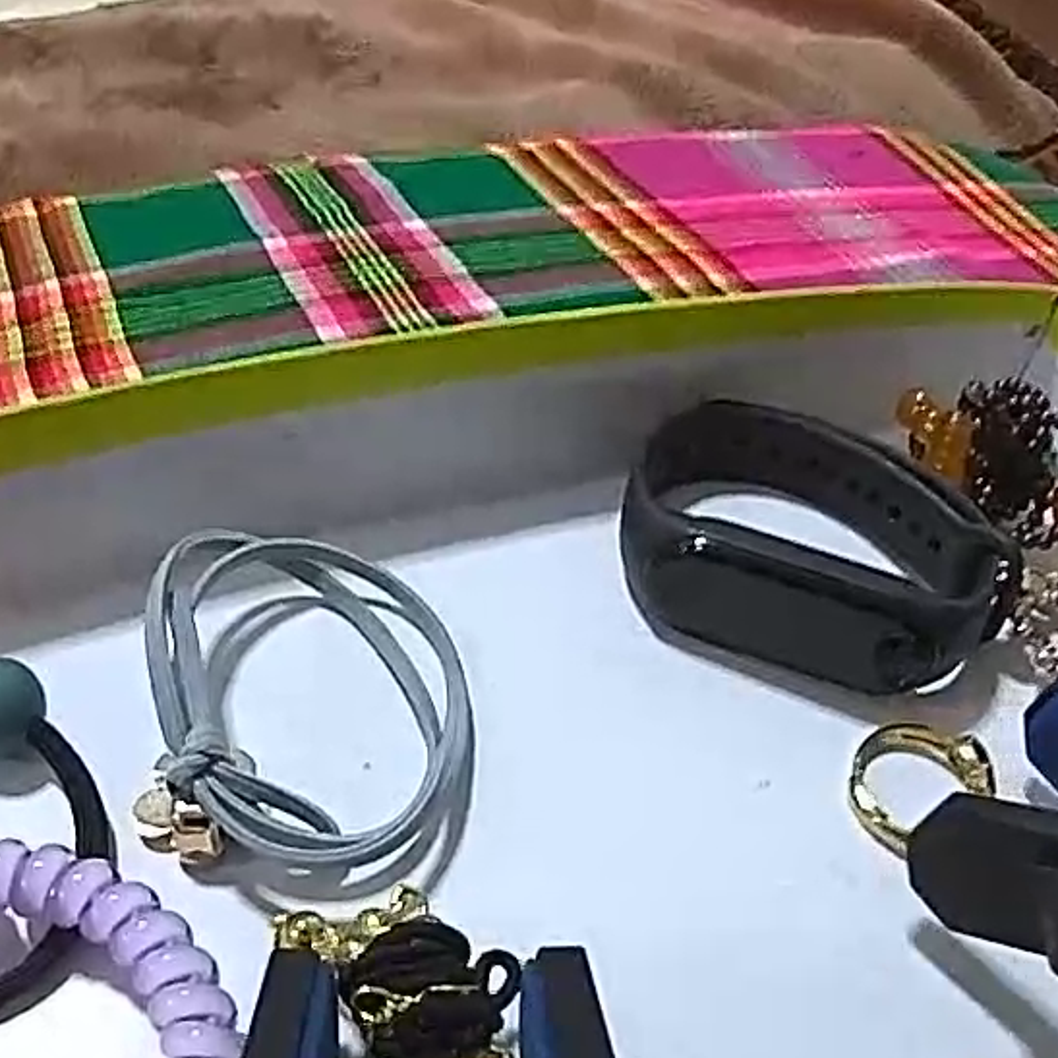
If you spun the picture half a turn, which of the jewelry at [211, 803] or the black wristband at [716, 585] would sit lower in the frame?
the black wristband

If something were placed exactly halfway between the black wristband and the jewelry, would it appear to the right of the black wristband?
no

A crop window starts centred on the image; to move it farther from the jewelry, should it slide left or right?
right

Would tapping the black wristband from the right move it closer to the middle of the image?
yes

